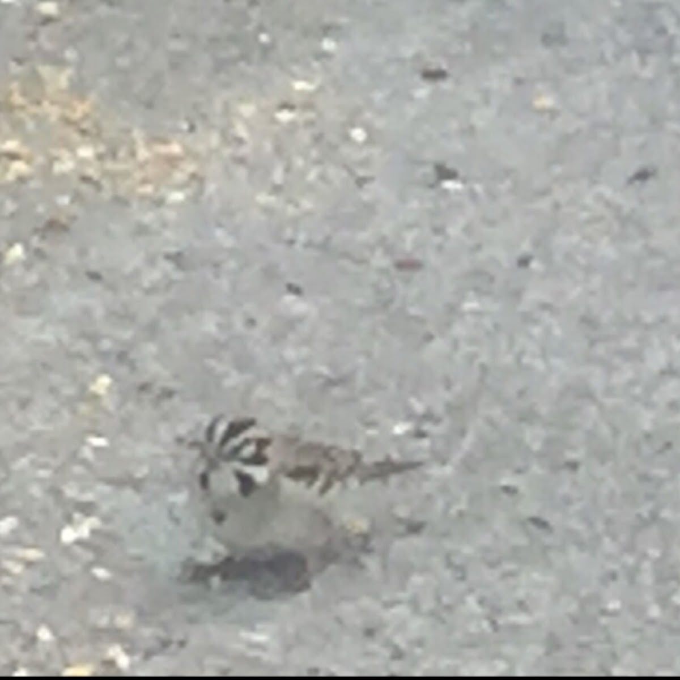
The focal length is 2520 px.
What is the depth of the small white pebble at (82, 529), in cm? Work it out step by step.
Edges: (64, 544), (93, 516)
Physical size ≈ 6.2 cm
Size in the image = √((93 − 64)² + (544 − 516)²) = 40 px
Depth = focal length × physical size / size in the image = 2520 × 6.2 / 40 = 390.6 cm
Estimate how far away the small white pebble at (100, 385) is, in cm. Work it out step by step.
Edges: (89, 385), (112, 385)
Physical size ≈ 3.8 cm
Size in the image = 112 − 89 = 23 px
Depth = focal length × physical size / size in the image = 2520 × 3.8 / 23 = 416.3 cm
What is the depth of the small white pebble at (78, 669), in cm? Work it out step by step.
Edges: (63, 670), (94, 670)
Physical size ≈ 4.4 cm
Size in the image = 94 − 63 = 31 px
Depth = focal length × physical size / size in the image = 2520 × 4.4 / 31 = 357.7 cm
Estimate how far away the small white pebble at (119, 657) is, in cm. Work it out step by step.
Edges: (107, 648), (130, 666)
Physical size ≈ 4.1 cm
Size in the image = √((130 − 107)² + (666 − 648)²) = 29 px
Depth = focal length × physical size / size in the image = 2520 × 4.1 / 29 = 356.3 cm
